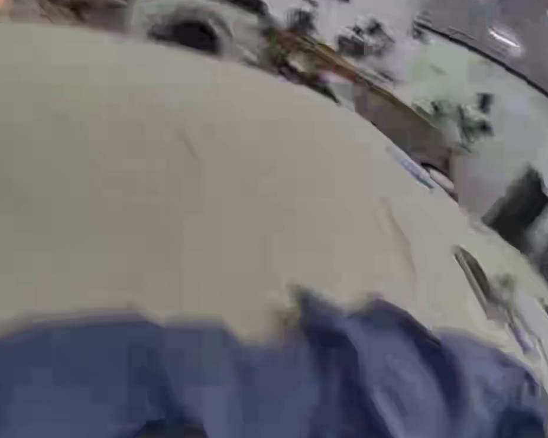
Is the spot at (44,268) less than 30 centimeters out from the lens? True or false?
true

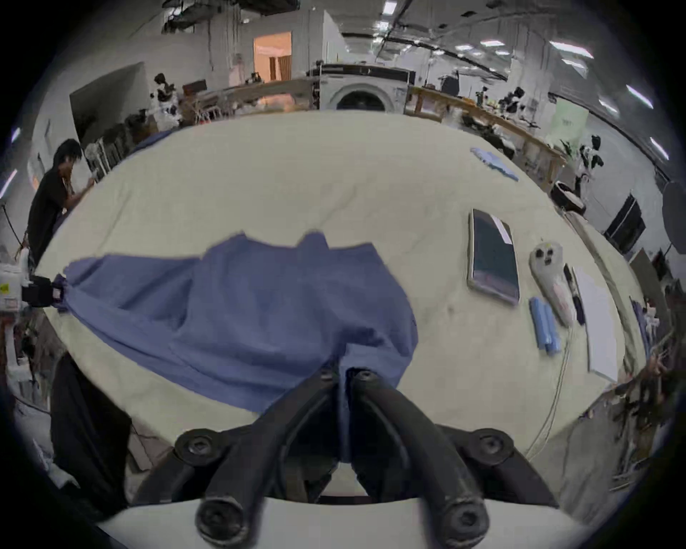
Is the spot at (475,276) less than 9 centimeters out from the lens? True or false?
false

